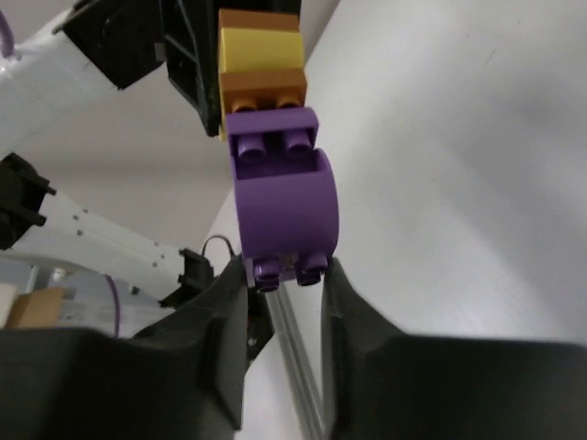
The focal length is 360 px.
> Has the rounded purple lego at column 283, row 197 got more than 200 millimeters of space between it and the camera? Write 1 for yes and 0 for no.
0
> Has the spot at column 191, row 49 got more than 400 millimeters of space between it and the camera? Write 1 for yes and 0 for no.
0
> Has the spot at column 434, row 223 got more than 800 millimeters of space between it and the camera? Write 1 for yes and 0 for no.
0
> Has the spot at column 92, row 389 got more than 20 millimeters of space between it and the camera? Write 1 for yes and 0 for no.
1
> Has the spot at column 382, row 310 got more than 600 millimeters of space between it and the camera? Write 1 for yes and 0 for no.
0
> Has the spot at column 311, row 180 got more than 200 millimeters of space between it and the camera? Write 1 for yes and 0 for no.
0
